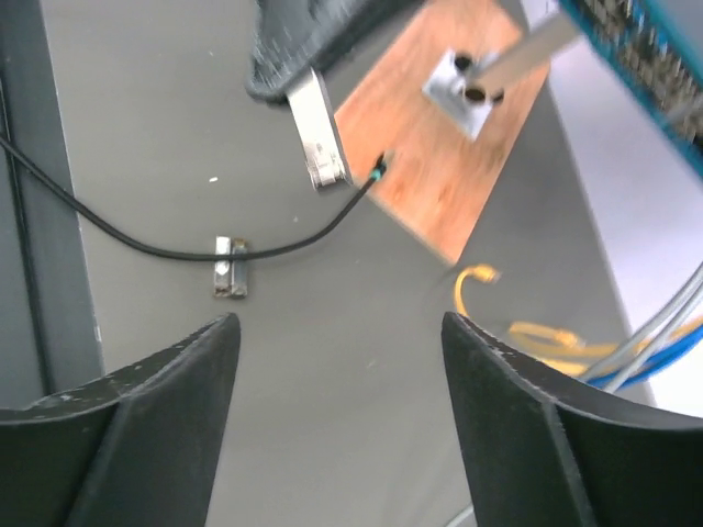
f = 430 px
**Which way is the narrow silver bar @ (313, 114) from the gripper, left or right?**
Left.

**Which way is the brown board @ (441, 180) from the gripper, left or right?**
Right.

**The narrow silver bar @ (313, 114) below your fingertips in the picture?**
No.

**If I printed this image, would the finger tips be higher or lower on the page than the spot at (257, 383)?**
Higher.

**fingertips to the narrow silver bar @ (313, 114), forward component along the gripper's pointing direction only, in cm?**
About 7.0 centimetres.

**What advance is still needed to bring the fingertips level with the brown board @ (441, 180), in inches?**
About 13.7 inches.

